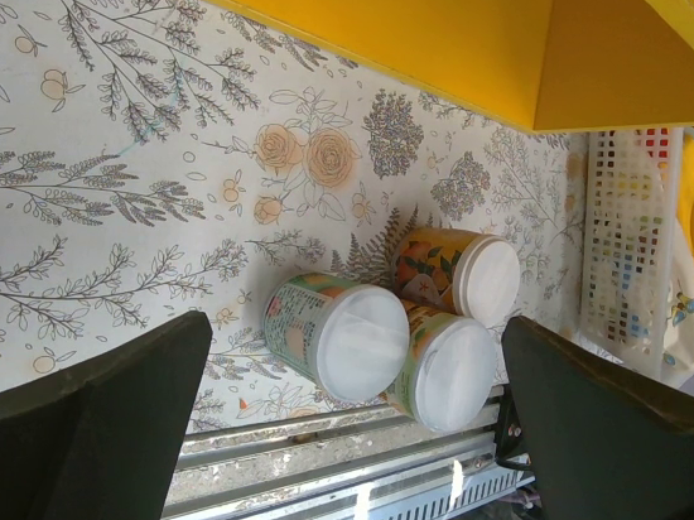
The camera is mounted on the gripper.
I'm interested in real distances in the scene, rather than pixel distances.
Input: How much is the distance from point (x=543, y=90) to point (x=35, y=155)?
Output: 39.6 centimeters
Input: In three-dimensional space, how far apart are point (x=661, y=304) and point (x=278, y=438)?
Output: 38.9 centimeters
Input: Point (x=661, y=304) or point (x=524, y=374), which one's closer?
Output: point (x=524, y=374)
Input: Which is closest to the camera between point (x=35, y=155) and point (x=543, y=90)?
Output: point (x=35, y=155)
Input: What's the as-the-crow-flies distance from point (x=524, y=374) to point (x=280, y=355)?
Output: 19.7 centimeters
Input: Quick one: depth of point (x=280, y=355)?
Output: 30.2 centimeters
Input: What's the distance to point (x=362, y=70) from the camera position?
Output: 33.6 centimeters
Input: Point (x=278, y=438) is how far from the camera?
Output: 33.8 centimeters
